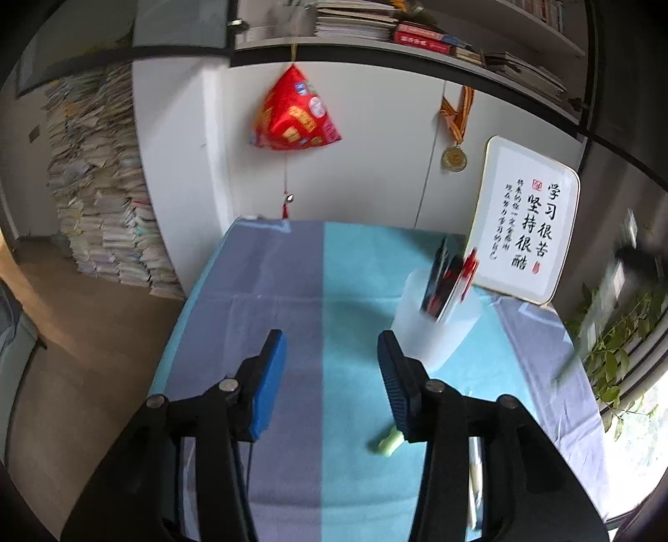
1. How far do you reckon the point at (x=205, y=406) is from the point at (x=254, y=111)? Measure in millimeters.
617
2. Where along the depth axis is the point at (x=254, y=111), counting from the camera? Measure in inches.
19.4
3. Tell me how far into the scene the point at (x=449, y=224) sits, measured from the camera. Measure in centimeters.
67.9
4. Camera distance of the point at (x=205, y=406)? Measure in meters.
0.067
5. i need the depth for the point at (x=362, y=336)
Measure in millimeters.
282
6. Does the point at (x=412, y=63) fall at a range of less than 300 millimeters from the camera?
no
